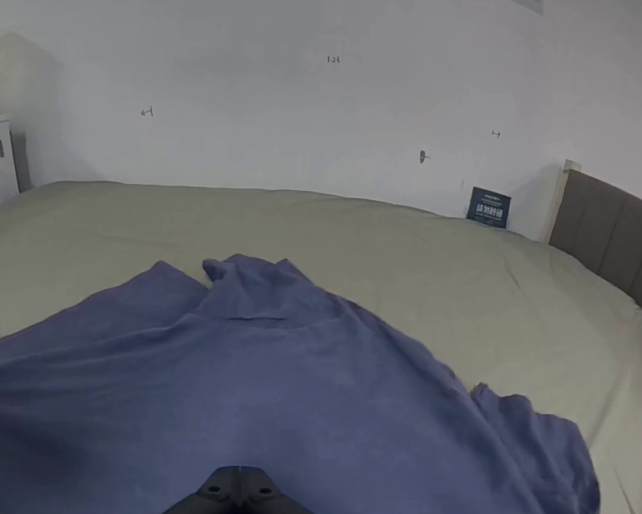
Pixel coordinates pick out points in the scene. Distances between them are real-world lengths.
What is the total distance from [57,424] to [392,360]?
344 millimetres

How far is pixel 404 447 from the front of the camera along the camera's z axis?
251mm

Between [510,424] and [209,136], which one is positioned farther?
[209,136]

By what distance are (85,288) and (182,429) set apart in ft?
0.95

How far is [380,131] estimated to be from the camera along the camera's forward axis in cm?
111.0

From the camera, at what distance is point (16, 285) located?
363 millimetres

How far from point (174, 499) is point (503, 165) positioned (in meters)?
1.36

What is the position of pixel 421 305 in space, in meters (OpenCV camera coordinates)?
(0.151, 0.067, 0.487)

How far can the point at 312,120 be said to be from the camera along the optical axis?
3.574 feet

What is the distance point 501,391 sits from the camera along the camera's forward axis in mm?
343

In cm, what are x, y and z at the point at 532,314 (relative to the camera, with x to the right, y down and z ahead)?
(39.3, 8.1, 53.8)

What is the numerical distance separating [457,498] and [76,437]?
31.4cm

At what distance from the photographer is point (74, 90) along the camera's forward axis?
97.3 centimetres

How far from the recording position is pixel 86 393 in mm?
228

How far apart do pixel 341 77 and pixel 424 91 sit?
0.28 metres

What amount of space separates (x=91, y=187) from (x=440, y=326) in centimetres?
111.3

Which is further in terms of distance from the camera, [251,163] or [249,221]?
[251,163]

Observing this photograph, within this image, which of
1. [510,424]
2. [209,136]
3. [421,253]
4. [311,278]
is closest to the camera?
[510,424]

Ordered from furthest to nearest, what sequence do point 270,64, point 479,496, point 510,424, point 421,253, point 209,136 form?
point 209,136 > point 270,64 > point 421,253 > point 510,424 > point 479,496

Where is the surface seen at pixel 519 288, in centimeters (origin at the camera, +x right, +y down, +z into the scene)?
(41.9, 4.4, 63.2)

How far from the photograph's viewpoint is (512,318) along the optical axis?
1.672 feet

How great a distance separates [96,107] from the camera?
1.01 metres

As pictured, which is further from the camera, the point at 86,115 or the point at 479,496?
the point at 86,115
